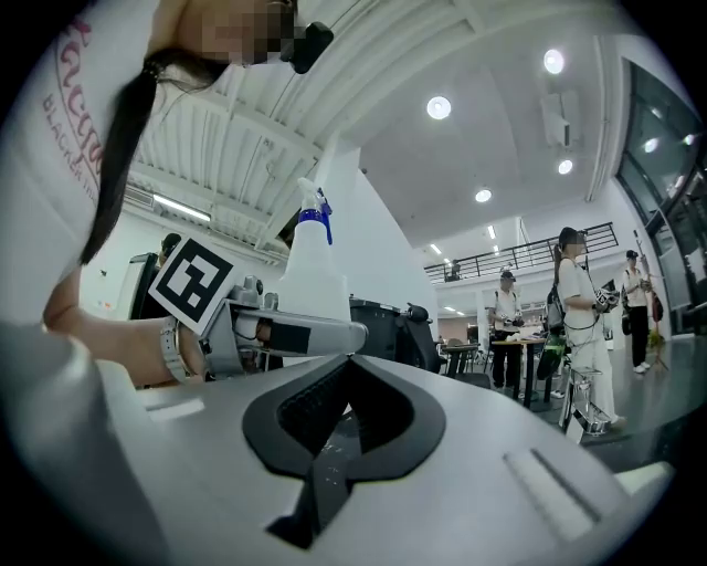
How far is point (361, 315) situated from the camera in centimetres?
107.5

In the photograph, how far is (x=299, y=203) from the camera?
6.439 feet

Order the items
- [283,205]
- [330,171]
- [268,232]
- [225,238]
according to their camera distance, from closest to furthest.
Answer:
[330,171], [283,205], [268,232], [225,238]

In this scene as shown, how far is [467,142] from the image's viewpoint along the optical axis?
117.60 inches

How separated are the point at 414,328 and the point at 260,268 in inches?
145.75

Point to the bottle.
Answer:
[313, 265]

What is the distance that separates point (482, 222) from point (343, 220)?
647.2 cm

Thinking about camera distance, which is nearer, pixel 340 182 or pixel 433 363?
pixel 340 182

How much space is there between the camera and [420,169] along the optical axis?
4193mm

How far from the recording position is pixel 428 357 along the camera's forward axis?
115.8 cm

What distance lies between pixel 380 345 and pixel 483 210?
6.278 m

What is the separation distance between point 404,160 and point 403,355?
194.73 inches

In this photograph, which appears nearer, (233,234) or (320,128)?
(320,128)

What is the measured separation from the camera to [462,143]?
10.079 feet

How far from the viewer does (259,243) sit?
119.41 inches

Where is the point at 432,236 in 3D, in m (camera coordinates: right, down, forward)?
(3.297, -1.840, 6.518)

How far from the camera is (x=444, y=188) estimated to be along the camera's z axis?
459.9cm

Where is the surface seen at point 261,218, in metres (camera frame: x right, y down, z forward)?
(-1.552, -1.028, 2.489)
